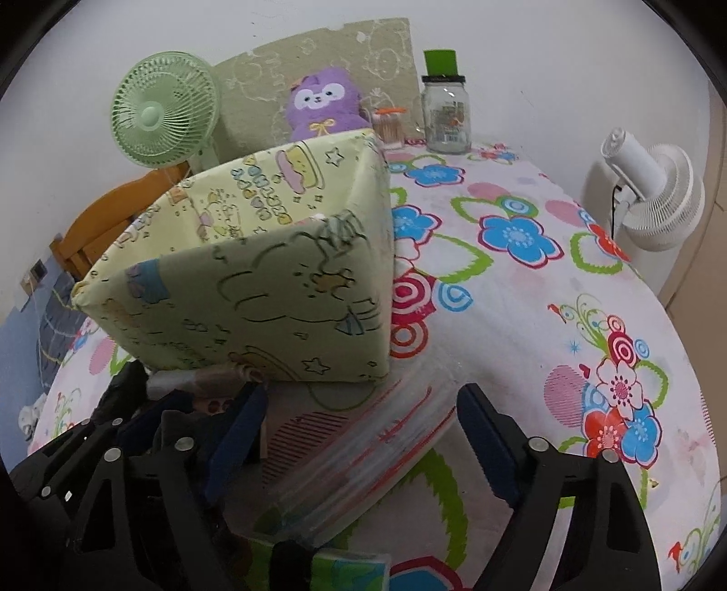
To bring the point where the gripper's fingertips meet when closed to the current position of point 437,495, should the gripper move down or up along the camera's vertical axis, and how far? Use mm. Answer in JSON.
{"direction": "down", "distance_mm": 47}

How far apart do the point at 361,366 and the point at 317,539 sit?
0.292 feet

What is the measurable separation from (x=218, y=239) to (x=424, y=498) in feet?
0.905

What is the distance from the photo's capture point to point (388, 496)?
10.8cm

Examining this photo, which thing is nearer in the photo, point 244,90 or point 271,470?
point 271,470

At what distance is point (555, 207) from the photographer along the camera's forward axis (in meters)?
0.246

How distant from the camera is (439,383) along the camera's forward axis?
143mm

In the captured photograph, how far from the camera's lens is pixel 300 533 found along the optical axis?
0.099 metres

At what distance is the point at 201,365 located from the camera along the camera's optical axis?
147 millimetres

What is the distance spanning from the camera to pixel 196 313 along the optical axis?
0.109 meters

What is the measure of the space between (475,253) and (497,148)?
360 mm

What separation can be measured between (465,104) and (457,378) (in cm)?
42.7

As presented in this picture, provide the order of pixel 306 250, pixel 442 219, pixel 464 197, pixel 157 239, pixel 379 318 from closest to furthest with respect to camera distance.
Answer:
pixel 306 250 < pixel 379 318 < pixel 157 239 < pixel 442 219 < pixel 464 197

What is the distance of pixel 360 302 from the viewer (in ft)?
0.330

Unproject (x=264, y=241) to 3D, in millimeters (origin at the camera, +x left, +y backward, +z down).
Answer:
(31, -83, -22)

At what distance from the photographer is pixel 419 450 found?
121mm

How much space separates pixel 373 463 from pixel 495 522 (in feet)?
0.220

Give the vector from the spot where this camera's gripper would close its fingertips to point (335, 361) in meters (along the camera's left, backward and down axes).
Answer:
(0.013, -0.001, -0.013)

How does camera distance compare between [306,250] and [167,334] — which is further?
[167,334]

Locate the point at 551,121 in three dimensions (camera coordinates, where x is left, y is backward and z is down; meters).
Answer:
(-0.428, -0.408, -0.428)

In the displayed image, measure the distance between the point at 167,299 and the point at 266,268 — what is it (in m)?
0.057

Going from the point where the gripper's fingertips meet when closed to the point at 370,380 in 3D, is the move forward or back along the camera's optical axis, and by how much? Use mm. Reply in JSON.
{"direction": "forward", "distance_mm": 23}

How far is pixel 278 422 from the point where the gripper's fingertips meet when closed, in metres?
0.055

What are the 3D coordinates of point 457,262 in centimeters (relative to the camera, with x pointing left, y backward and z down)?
(-7.4, -20.5, -3.7)

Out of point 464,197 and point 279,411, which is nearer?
point 279,411

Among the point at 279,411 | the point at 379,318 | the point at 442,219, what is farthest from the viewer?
the point at 442,219

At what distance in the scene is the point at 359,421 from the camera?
137 millimetres
